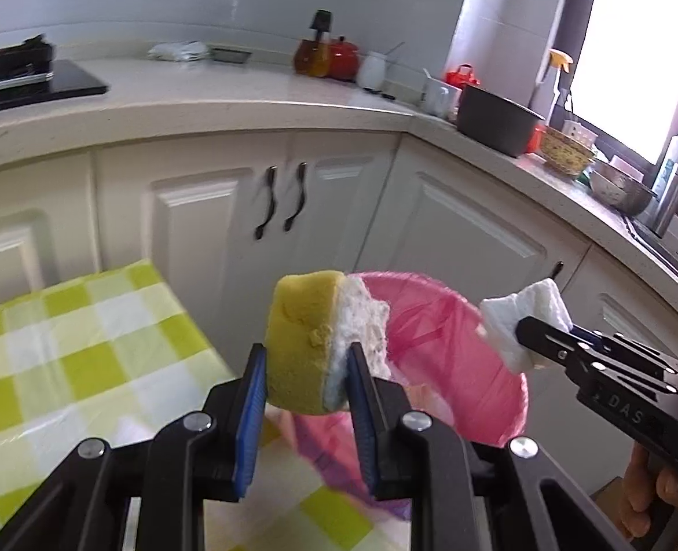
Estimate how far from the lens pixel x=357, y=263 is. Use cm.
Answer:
90.8
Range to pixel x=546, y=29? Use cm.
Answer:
82.5
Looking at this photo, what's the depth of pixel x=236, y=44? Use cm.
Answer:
85.8
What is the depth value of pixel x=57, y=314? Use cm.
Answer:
29.4
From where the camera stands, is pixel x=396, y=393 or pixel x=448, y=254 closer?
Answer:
pixel x=396, y=393
